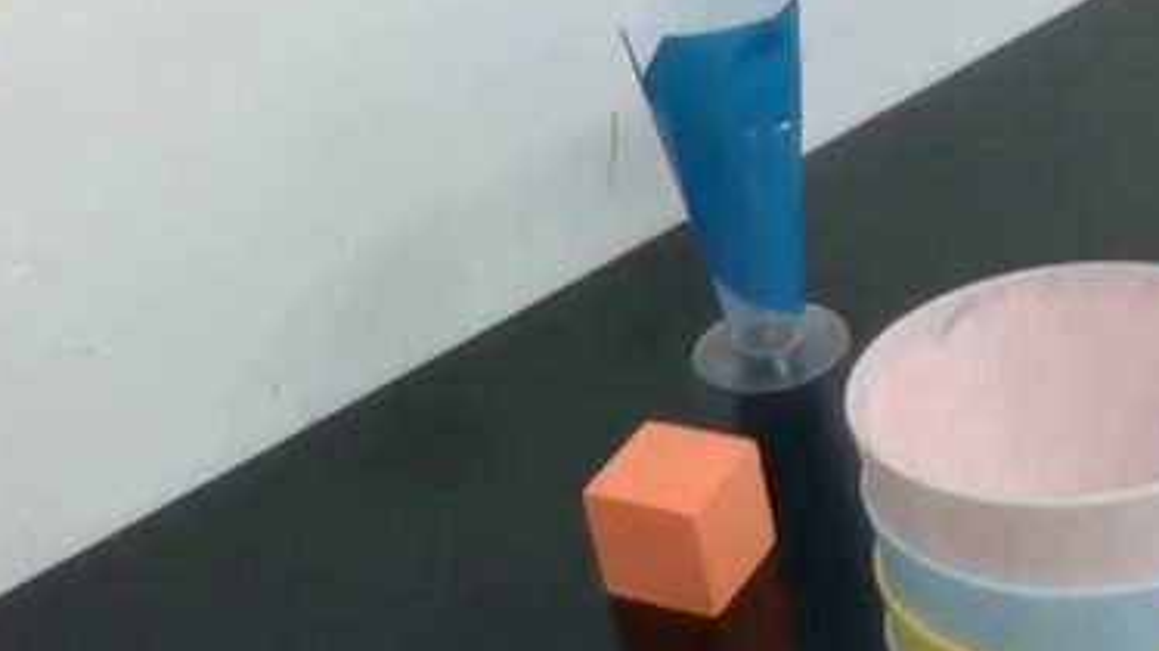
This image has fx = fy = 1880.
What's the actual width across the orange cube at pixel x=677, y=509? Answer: ~0.054 metres
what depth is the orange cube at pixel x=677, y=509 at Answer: ~0.493 metres
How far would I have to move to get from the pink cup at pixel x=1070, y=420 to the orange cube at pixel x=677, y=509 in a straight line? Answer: ~0.151 metres
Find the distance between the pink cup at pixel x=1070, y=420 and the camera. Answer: ~0.358 metres
